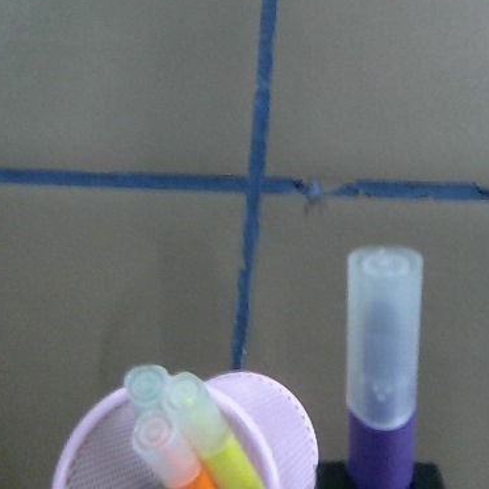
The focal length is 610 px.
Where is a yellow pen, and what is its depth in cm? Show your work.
Pixel: (189, 406)
Opposite edges: (193, 448), (229, 426)
Span in the image = √((229 - 193)² + (448 - 426)²) = 42 px
Actual span ≈ 1.5 cm
Depth = focal length · actual span / span in the image = 610 · 1.5 / 42 = 21.8 cm
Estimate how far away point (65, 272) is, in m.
0.359
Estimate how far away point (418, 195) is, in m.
0.337
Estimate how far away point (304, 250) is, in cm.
33.9
